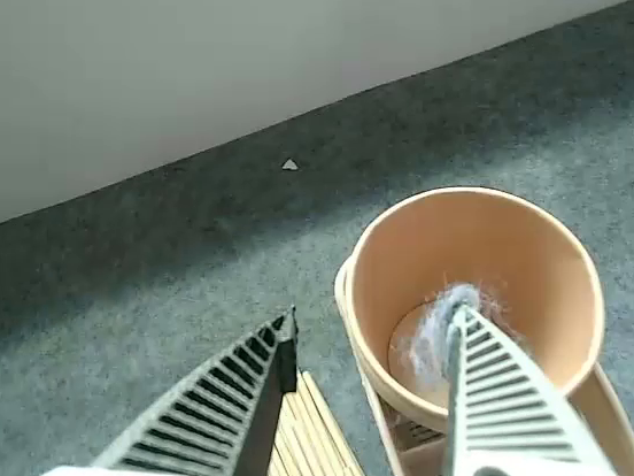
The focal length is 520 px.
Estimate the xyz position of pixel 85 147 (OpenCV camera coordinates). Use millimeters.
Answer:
(-176, -68, 399)

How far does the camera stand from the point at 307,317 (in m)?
0.36

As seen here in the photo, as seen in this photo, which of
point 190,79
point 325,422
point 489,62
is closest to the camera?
point 325,422

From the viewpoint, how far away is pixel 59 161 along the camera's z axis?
15.80 inches

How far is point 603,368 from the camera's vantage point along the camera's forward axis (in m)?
0.32

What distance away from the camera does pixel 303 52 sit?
387mm

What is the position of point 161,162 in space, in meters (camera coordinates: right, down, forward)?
(-0.130, -0.063, 0.436)

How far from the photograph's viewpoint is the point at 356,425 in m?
0.32

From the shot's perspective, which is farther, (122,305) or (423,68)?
(423,68)

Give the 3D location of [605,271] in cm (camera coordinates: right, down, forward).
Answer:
(19.2, 2.3, 34.3)

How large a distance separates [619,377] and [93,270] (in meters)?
0.37

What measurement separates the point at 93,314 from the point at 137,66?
18.0cm

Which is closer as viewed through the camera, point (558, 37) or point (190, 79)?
point (190, 79)

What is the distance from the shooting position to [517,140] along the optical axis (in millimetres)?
399

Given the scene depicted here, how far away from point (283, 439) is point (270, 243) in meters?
0.14

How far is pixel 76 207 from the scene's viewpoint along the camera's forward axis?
433mm

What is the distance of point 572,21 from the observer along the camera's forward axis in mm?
444

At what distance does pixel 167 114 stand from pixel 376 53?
0.17 meters

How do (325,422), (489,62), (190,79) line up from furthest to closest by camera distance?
(489,62) > (190,79) > (325,422)

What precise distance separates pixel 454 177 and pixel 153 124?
0.23m

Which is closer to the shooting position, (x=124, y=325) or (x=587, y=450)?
(x=587, y=450)

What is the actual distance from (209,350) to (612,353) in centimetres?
26.1

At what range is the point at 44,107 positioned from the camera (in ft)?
1.17
